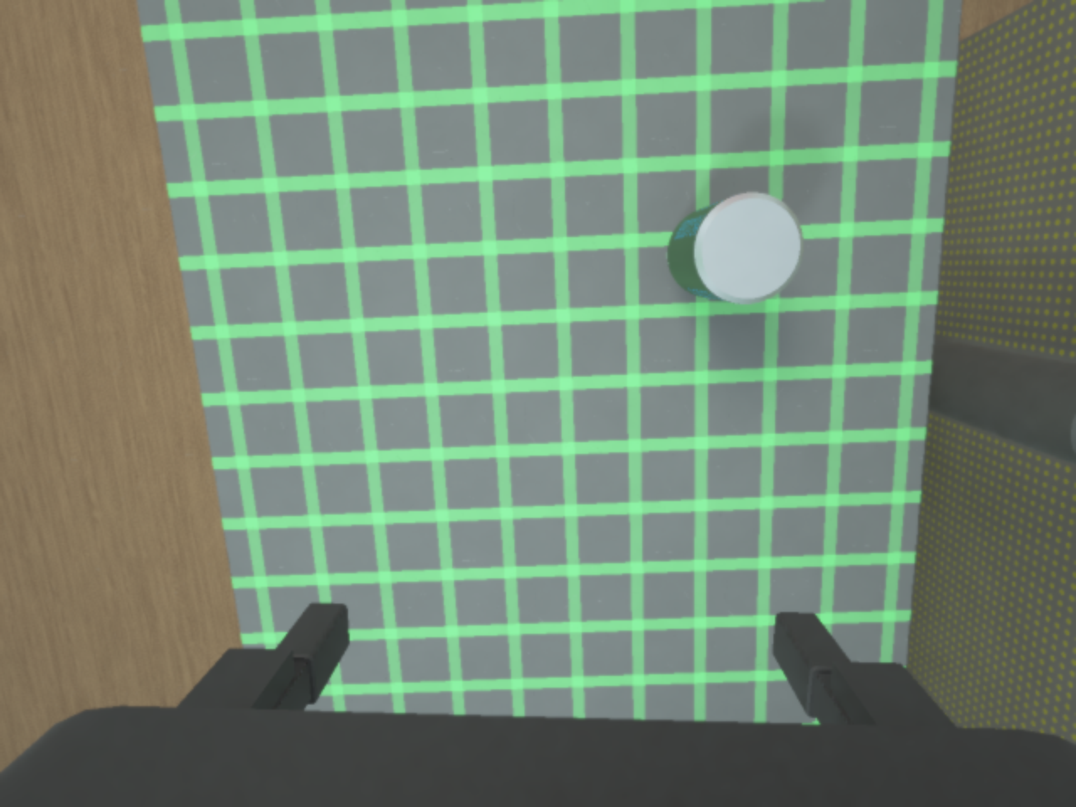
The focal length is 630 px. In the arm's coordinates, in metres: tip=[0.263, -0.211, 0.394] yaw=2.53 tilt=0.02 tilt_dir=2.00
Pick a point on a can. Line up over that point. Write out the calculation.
Can: pixel (737, 249)
Spot straight below the gripper: (550, 368)
Error right in the image ≈ 0.124 m
Error up in the image ≈ 0.099 m
Image right, in the arm's axes = (cos(yaw), sin(yaw)) = (cos(2.53), sin(2.53)) = (-0.819, 0.574)
Image up, in the arm's axes = (-sin(yaw), cos(yaw)) = (-0.574, -0.819)
Move = error right * image right + error up * image up = 0.124 * (-0.819, 0.574) + 0.099 * (-0.574, -0.819) = (-0.158, -0.010) m
Goal = tip + move = (0.263, -0.211) + (-0.158, -0.010) = (0.105, -0.221) m
Distance to move = sqrt((-0.158)^2 + (-0.010)^2) = 0.158 m
Lined up before the move (within 0.02 m)? 0.158 >= 0.02, so no
